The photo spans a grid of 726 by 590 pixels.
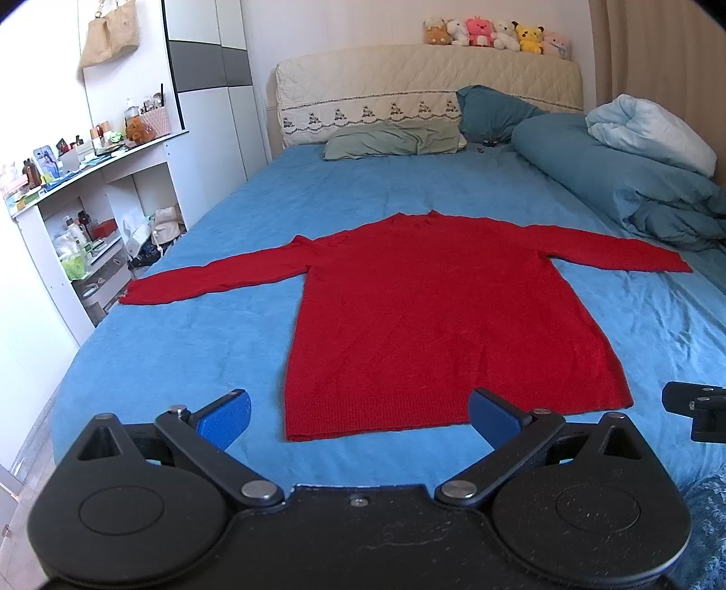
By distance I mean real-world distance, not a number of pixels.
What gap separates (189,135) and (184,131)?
0.232 ft

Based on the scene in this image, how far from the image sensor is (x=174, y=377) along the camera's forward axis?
1.399 feet

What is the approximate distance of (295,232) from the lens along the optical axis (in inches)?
30.52

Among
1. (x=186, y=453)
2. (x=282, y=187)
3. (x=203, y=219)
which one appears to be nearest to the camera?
(x=186, y=453)

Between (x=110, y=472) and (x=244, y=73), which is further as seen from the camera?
(x=244, y=73)

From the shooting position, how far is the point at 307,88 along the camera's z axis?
5.166 feet

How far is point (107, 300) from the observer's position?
1.04 m

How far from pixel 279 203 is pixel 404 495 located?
1.00 meters

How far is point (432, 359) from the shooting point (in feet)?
1.33

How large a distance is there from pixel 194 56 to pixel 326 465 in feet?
5.31

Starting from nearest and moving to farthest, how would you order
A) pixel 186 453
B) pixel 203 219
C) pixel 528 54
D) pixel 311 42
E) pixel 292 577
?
1. pixel 292 577
2. pixel 186 453
3. pixel 203 219
4. pixel 528 54
5. pixel 311 42

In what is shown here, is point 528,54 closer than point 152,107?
No

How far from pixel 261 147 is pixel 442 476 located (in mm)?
2026

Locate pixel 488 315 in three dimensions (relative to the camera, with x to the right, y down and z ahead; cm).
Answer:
(18.3, -0.1, 45.8)

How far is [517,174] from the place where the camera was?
1.01 metres

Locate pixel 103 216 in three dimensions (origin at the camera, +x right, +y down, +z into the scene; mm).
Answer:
(-1061, -413, 1057)

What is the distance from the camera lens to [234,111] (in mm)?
1450

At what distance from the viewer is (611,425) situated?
0.07 metres

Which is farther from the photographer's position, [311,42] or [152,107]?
[311,42]

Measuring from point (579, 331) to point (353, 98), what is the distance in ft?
5.64

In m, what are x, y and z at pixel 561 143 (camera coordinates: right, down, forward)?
(0.672, -0.576, 0.869)

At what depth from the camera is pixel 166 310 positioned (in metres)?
0.56

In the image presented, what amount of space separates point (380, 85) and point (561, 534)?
1.96 meters
